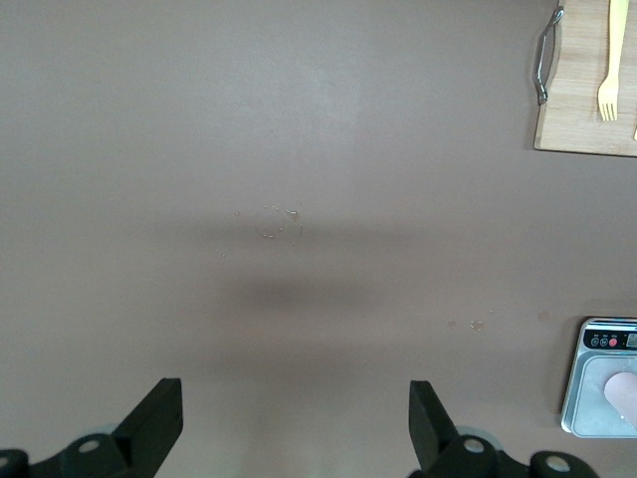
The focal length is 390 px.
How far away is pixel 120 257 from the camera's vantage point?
0.554 m

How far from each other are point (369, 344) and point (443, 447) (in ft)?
1.644

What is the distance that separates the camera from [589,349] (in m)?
0.597

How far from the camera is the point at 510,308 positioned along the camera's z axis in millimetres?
597

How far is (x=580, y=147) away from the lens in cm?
53.3

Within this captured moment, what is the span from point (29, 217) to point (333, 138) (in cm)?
43.9

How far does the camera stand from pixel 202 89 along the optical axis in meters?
0.506

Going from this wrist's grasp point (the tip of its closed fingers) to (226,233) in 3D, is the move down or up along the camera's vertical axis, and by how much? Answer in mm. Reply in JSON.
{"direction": "up", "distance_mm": 76}

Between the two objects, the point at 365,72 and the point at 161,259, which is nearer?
the point at 365,72

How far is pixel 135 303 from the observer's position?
0.572 m

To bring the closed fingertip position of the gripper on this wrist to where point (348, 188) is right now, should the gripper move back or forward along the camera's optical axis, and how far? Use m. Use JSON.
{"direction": "forward", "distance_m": 0.380}

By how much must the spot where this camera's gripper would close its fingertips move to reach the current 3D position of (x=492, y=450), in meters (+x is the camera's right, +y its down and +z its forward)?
(0.055, -0.008, -0.064)

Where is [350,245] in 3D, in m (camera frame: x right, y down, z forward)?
(0.043, 0.003, 0.564)

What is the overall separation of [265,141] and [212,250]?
172 millimetres

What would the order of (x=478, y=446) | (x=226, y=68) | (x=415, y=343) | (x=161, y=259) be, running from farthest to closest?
(x=415, y=343) > (x=161, y=259) > (x=226, y=68) > (x=478, y=446)

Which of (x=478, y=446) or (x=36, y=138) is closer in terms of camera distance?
(x=478, y=446)

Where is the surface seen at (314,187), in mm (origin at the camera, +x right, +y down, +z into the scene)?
(-11, -78, 542)

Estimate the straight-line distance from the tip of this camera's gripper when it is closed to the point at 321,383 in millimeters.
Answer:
479

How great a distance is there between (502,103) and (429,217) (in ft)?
0.599

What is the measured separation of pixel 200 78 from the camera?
50.2 centimetres

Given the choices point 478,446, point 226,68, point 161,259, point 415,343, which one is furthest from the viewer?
point 415,343

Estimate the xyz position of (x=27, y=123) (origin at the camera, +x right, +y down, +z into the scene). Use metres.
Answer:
(-0.390, -0.158, 0.507)

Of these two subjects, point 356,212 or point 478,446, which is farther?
point 356,212

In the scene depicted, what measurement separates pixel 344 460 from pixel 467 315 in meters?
0.322

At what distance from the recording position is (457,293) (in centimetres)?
58.8

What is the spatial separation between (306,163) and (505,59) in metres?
0.300

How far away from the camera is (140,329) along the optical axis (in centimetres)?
58.1
